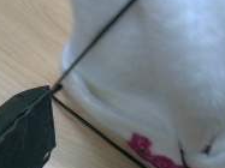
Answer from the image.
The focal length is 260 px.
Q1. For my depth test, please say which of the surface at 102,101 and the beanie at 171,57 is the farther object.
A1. the surface at 102,101

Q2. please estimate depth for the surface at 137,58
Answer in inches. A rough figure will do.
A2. ~7 in

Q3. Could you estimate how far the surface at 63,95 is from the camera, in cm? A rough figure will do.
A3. ~31 cm

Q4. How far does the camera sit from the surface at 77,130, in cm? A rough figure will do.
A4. ~28 cm

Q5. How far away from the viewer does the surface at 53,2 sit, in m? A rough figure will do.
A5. ~0.42 m

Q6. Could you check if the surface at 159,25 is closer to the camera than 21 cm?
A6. yes

